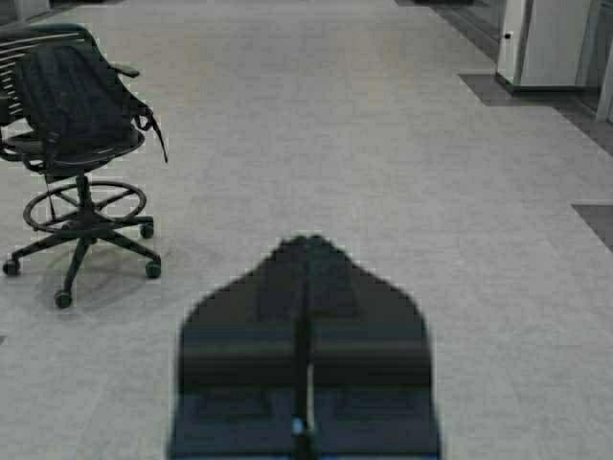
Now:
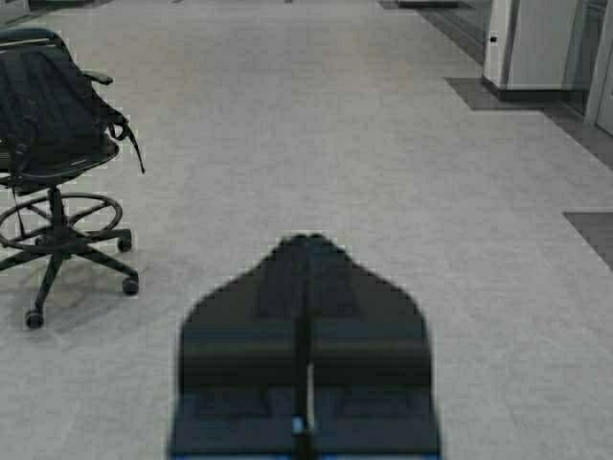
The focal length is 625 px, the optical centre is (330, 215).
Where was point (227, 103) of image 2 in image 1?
[244, 97]
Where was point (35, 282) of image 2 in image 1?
[64, 264]
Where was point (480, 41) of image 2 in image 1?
[495, 39]
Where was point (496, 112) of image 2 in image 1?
[509, 108]
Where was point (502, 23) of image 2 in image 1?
[516, 22]
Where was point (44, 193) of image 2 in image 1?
[73, 180]
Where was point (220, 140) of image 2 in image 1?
[238, 133]
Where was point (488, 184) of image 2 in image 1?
[498, 177]
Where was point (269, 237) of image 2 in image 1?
[284, 227]
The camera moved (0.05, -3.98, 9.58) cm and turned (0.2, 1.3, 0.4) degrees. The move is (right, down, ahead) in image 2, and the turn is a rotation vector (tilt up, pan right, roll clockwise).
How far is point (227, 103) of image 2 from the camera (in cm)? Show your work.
Match in image 1: (244, 97)
Lens distortion: small
Without the rotation = (244, 97) rotated by (-0.2, -1.3, -0.4) degrees = (229, 100)
Disparity in y = 100 - 103 = -3 px, too small to triangulate
Depth ≈ 457.9 cm
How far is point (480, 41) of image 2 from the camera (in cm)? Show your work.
Match in image 1: (495, 39)
Lens distortion: small
Without the rotation = (495, 39) rotated by (-0.2, -1.3, -0.4) degrees = (479, 41)
Disparity in x = 479 - 480 = -1 px, too small to triangulate
Depth ≈ 697.3 cm
